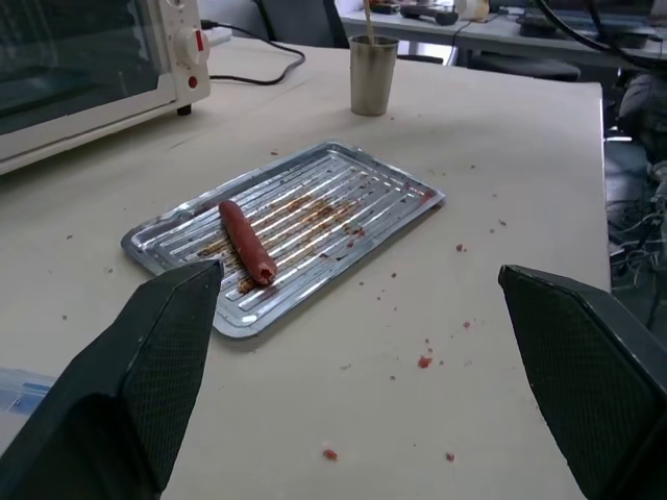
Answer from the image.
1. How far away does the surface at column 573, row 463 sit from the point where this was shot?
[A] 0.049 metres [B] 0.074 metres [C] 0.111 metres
B
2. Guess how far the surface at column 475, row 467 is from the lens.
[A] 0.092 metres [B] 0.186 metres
B
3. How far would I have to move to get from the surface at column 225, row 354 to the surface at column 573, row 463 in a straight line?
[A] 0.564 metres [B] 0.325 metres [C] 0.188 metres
C
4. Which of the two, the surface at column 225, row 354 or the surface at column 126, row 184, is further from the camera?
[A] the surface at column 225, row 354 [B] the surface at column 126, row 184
B
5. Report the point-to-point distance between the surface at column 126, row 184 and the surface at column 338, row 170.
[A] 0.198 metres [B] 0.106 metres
A
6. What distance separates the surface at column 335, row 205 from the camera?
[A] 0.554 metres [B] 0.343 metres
B
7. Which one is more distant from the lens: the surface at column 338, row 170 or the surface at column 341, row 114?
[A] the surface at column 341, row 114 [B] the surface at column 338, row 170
A
